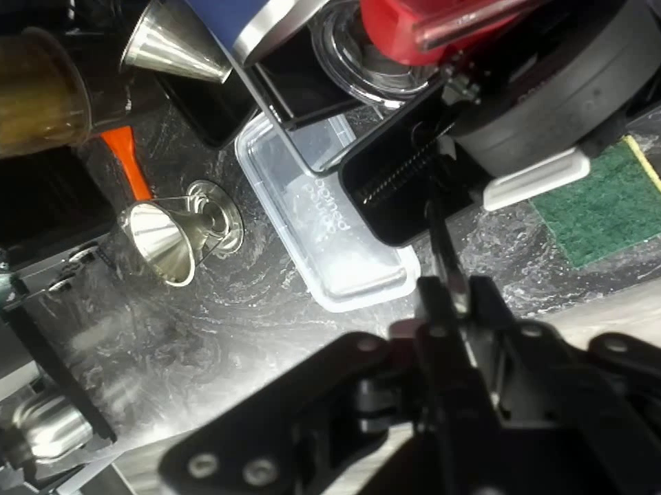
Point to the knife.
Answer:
(442, 248)

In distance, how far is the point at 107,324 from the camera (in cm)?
106.9

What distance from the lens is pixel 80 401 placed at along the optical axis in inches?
52.71

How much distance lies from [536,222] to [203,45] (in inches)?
13.93

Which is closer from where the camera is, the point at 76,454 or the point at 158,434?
the point at 158,434

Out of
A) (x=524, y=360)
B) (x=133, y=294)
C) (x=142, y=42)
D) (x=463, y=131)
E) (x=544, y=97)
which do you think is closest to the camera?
(x=524, y=360)

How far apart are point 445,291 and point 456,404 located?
2.58 inches

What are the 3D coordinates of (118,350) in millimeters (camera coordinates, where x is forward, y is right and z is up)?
(1091, -439, -215)

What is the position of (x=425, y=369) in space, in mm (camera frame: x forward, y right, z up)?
(104, 20, -26)

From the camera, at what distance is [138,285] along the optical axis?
91.1 cm

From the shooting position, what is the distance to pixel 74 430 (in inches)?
52.37

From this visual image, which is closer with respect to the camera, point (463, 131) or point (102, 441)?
point (463, 131)

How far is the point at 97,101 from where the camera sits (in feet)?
1.774

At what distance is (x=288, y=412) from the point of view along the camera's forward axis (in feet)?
0.316

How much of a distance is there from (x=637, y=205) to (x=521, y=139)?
216mm

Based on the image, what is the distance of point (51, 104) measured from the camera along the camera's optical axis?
512 mm

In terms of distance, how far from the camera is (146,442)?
1239mm

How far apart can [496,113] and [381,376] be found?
0.357 ft
